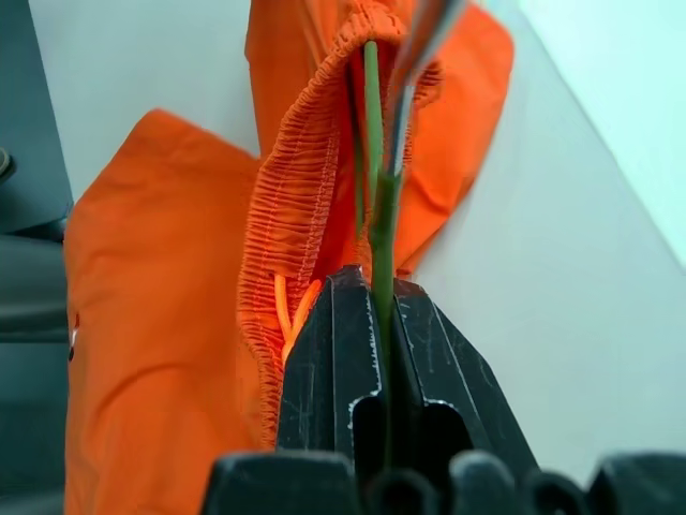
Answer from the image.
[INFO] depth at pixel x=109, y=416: 0.23 metres
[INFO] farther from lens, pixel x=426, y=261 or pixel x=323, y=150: pixel x=426, y=261
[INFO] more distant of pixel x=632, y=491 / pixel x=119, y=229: pixel x=119, y=229
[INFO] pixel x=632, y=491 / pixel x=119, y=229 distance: 0.28 metres
